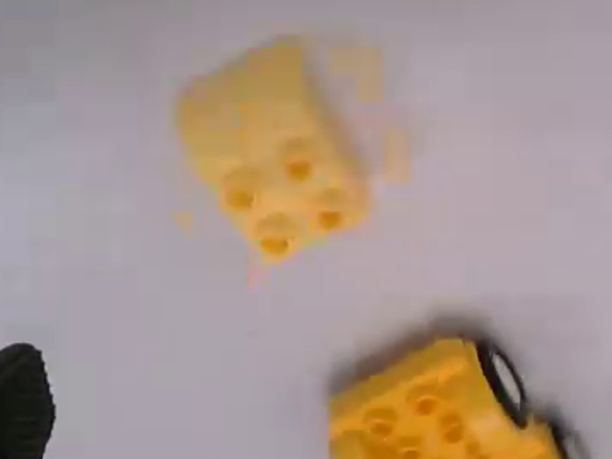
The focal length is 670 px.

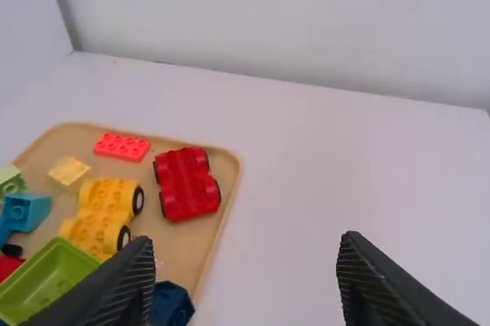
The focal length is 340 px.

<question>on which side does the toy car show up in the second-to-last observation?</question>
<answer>Right.</answer>
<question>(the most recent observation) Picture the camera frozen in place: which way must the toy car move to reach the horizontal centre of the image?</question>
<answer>Right.</answer>
